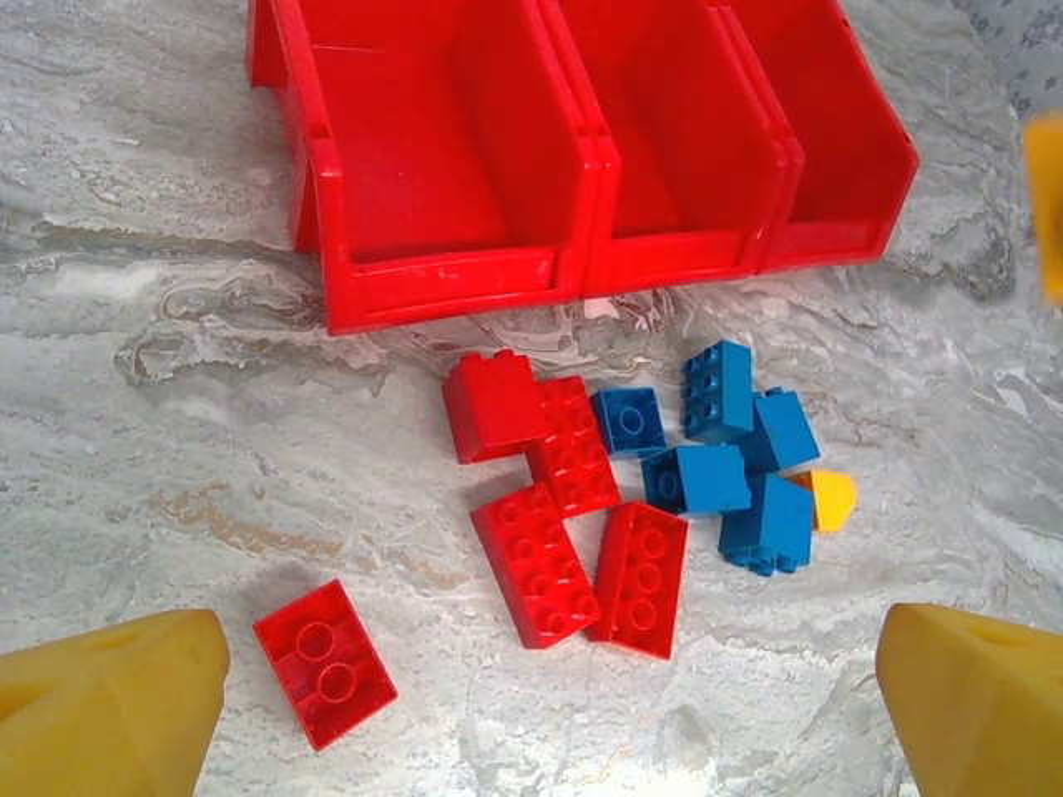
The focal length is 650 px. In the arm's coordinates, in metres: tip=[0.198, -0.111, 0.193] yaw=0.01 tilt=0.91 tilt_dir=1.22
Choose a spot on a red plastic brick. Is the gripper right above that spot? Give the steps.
Red plastic brick: pixel (334, 679)
Going straight down, the gripper lands at: (359, 653)
Gap right in the picture: about -0.008 m
Gap up in the picture: about -0.009 m
Picture right, in the arm's axes = (cos(yaw), sin(yaw)) = (cos(0.01), sin(0.01)) = (1.000, 0.010)
Picture up, in the arm's axes = (-sin(yaw), cos(yaw)) = (-0.010, 1.000)
Move = gap right * picture right + gap up * picture up = -0.008 * (1.000, 0.010) + (-0.009) * (-0.010, 1.000) = (-0.008, -0.009) m
Target = tip + move = (0.198, -0.111) + (-0.008, -0.009) = (0.190, -0.120) m
Distance to move = sqrt((-0.008)^2 + (-0.009)^2) = 0.012 m
Lined up (within 0.02 m)? 0.012 < 0.02, so yes
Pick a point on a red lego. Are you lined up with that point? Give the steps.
Red lego: pixel (543, 585)
Going straight down, the gripper lands at: (359, 653)
Gap right in the picture: about 0.073 m
Gap up in the picture: about 0.028 m
Picture right, in the arm's axes = (cos(yaw), sin(yaw)) = (cos(0.01), sin(0.01)) = (1.000, 0.010)
Picture up, in the arm's axes = (-sin(yaw), cos(yaw)) = (-0.010, 1.000)
Move = gap right * picture right + gap up * picture up = 0.073 * (1.000, 0.010) + 0.028 * (-0.010, 1.000) = (0.073, 0.029) m
Target = tip + move = (0.198, -0.111) + (0.073, 0.029) = (0.271, -0.082) m
Distance to move = sqrt(0.073^2 + 0.029^2) = 0.079 m
Lined up (within 0.02 m)? 0.079 >= 0.02, so no
